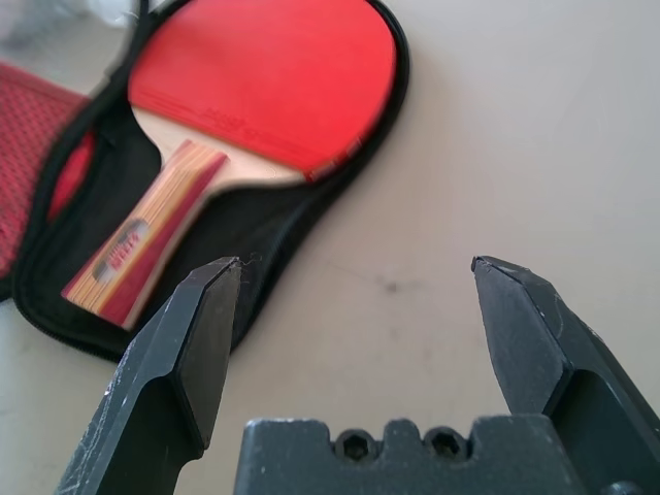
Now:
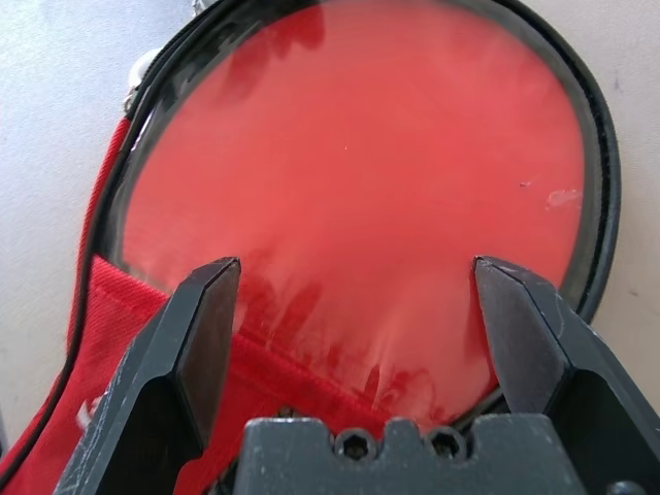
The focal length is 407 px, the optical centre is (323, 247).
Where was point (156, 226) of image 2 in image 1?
out of view
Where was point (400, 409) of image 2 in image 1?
hidden
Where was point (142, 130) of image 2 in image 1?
out of view
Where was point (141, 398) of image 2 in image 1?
on the gripper
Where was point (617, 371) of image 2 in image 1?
on the gripper
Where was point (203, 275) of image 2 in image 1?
on the gripper
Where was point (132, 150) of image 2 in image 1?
out of view
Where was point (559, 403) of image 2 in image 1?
on the gripper
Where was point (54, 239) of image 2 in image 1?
out of view
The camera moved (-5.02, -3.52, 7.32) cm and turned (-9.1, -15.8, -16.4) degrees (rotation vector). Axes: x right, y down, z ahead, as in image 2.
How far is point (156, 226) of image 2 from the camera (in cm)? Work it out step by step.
In image 1: out of view, so can't triangulate
Depth by eye ≈ 14.3 cm
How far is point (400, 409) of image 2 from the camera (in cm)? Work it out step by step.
In image 1: hidden, so can't triangulate
Depth by eye ≈ 11.9 cm
